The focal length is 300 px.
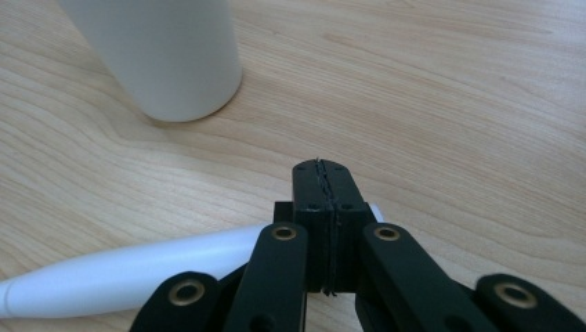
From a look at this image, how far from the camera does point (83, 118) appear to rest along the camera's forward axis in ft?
0.61

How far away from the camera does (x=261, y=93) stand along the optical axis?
188mm

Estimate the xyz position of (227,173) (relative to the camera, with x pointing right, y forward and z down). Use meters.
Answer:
(-0.034, 0.160, 0.004)

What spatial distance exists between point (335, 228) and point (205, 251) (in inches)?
1.83

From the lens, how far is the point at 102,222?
5.89 inches

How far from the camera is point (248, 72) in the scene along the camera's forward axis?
199 millimetres

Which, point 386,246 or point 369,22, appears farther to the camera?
point 369,22

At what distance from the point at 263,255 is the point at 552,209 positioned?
147 mm

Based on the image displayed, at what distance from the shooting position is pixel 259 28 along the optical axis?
223 millimetres

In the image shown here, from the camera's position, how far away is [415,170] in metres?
0.15

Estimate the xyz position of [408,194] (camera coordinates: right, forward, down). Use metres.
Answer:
(0.057, 0.147, 0.014)

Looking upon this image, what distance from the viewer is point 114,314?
0.11 metres

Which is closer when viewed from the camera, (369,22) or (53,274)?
(53,274)

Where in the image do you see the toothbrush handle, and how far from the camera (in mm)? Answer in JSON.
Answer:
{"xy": [137, 270], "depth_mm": 97}

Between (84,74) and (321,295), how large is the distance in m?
0.21

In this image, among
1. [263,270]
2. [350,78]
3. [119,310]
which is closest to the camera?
[263,270]

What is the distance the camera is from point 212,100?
17.1 cm

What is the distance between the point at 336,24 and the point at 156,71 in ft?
0.45
